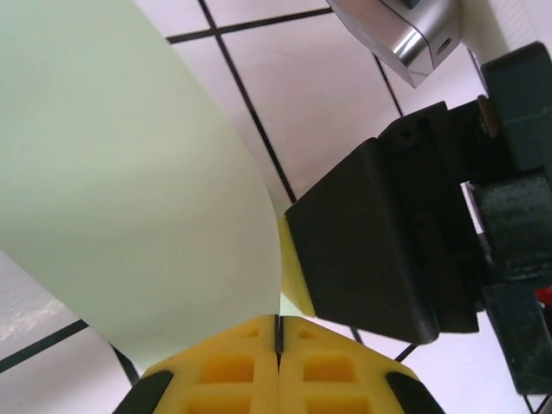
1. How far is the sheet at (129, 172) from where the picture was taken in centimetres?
Roughly 14.5 centimetres.
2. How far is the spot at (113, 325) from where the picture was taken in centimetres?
Roughly 13.3 centimetres.
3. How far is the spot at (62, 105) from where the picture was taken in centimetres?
Roughly 13.8 centimetres.
